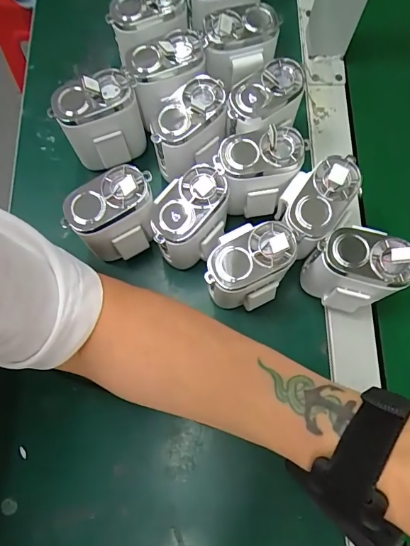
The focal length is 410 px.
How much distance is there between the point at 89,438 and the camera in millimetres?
338

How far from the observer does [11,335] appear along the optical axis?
0.770 ft

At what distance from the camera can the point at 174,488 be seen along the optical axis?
33.0cm

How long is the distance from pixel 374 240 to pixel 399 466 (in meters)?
0.161

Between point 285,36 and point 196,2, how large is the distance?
87 millimetres

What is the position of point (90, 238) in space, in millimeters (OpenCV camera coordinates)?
(-89, -27, 315)

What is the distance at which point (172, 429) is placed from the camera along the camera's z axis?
334 millimetres

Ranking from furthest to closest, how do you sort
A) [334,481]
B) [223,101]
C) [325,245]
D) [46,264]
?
[223,101] → [325,245] → [46,264] → [334,481]

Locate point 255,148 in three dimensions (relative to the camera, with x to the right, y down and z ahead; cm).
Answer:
(3.8, -9.5, 31.1)

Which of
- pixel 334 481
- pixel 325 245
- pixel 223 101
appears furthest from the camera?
pixel 223 101

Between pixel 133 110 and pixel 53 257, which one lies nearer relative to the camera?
pixel 53 257

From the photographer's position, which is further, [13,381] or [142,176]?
[13,381]

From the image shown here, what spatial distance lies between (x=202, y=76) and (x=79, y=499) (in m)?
0.357

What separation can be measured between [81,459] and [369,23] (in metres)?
0.478

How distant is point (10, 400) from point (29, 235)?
0.158 m

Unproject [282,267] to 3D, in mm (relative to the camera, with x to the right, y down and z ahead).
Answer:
(56, -4, 293)

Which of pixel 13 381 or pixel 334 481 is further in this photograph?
pixel 13 381

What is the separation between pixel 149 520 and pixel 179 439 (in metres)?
0.067

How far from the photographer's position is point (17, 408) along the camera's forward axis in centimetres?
33.9

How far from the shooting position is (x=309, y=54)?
423mm

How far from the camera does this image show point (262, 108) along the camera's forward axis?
0.334 meters

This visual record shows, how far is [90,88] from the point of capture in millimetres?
327

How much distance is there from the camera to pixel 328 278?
332 millimetres
